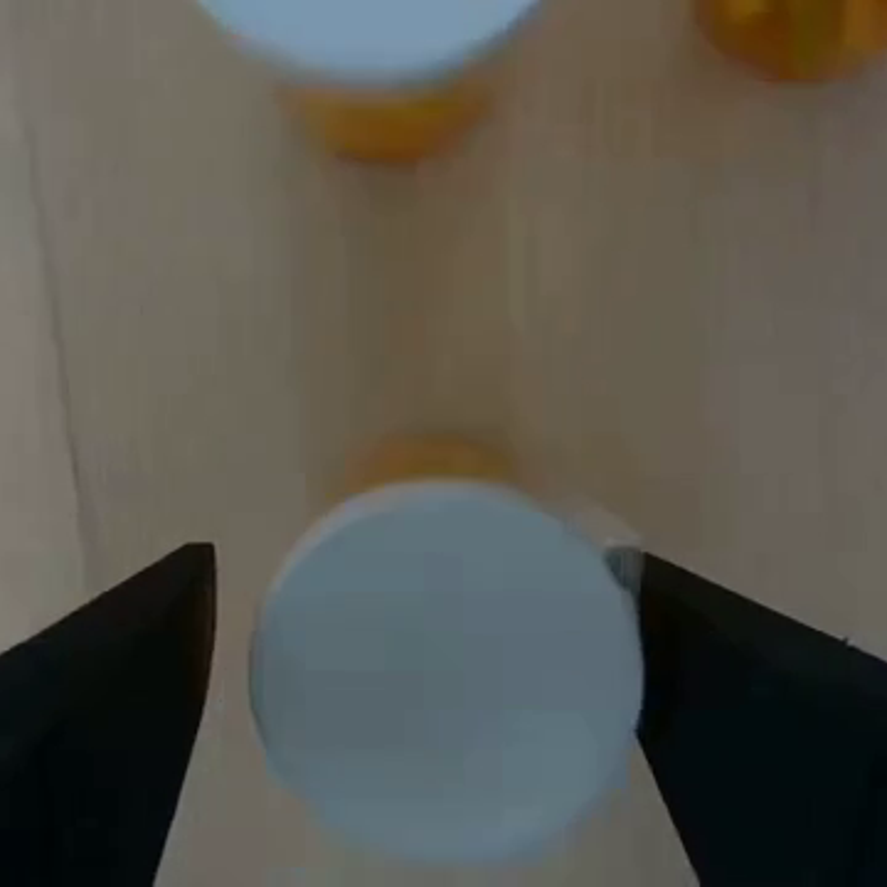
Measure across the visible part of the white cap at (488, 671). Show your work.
Physical size ≈ 4.3 cm
Endpoints: (252, 671), (641, 671)
Apparent size = 641 − 252 = 389 px
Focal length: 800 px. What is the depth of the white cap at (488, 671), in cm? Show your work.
Depth = focal length × physical size / apparent size = 800 × 4.3 / 389 = 8.8 cm
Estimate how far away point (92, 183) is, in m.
0.194
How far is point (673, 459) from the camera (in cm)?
19.4
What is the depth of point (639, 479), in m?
0.196
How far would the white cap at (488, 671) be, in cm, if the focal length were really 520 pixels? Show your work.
Depth = focal length × physical size / apparent size = 520 × 4.3 / 389 = 5.7 cm
